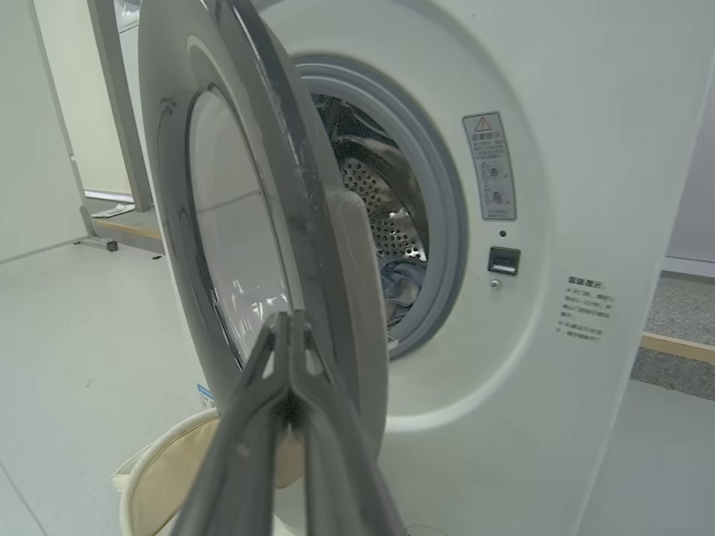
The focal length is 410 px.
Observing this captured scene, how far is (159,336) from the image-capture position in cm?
98.8

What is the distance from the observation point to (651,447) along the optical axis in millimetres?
720

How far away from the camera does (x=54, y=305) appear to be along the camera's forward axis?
1.155 m

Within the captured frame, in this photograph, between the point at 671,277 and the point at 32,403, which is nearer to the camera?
the point at 32,403

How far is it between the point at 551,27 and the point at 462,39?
0.173 feet

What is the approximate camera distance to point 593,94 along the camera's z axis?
0.835ft

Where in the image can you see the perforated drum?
(380,193)

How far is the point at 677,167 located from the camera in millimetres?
249

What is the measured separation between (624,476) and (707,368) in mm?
281

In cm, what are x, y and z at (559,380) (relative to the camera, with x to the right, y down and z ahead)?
(14.9, 8.4, 32.8)

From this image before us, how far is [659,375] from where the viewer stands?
2.735 ft

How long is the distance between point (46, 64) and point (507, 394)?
1.897 meters

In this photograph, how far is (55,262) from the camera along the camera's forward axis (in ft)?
4.943

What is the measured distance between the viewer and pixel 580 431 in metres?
0.337

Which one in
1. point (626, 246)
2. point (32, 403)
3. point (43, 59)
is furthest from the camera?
point (43, 59)

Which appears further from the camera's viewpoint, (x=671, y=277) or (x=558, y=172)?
(x=671, y=277)

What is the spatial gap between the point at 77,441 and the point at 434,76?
0.821 meters

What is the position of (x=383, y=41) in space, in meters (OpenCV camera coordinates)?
(0.019, -0.172, 0.310)
